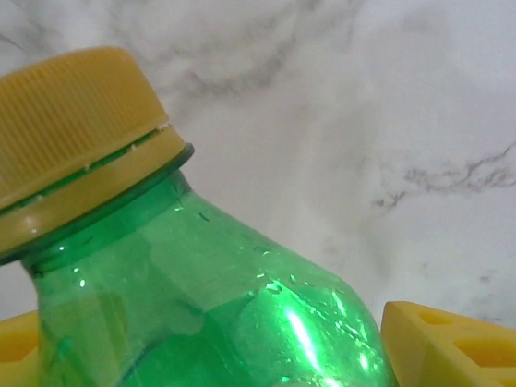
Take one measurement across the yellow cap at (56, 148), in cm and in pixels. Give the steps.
Physical size ~ 2.5 cm
Opposite edges: (18, 71), (88, 211)
Size in the image = sqrt((88 - 18)**2 + (211 - 71)**2) = 157 px
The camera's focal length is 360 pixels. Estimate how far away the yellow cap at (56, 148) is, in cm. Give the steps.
Distance from the camera = focal length * physical size / size in the image = 360 * 2.5 / 157 = 5.7 cm
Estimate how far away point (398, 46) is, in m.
0.174
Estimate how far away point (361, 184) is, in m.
0.178
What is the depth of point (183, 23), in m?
0.183
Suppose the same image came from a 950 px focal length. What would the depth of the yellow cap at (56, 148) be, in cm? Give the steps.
Distance from the camera = focal length * physical size / size in the image = 950 * 2.5 / 157 = 15.1 cm
